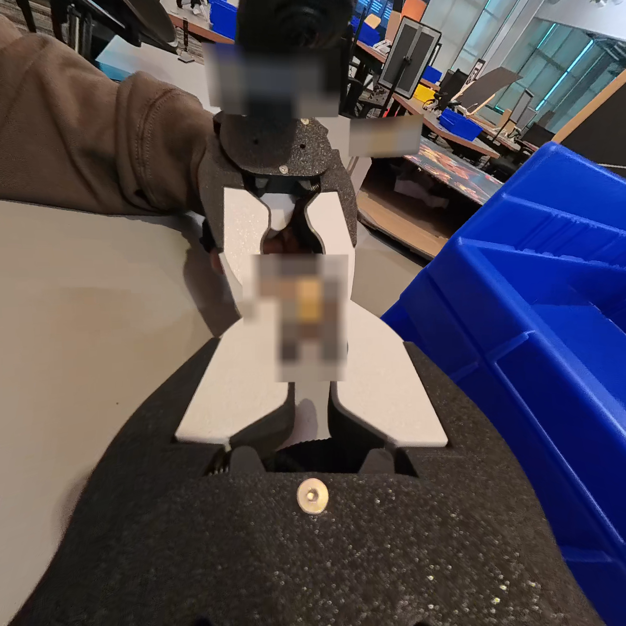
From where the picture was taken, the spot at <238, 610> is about 38 millimetres away.
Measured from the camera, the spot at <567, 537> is 103 millimetres away.
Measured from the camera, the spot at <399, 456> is 63 millimetres away.
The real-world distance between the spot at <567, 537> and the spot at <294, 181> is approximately 220 millimetres.
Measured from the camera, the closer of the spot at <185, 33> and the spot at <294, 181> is the spot at <294, 181>.
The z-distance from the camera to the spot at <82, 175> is 217 millimetres.
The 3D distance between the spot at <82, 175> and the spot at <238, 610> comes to 299 millimetres.
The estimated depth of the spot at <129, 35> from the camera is 412 millimetres.
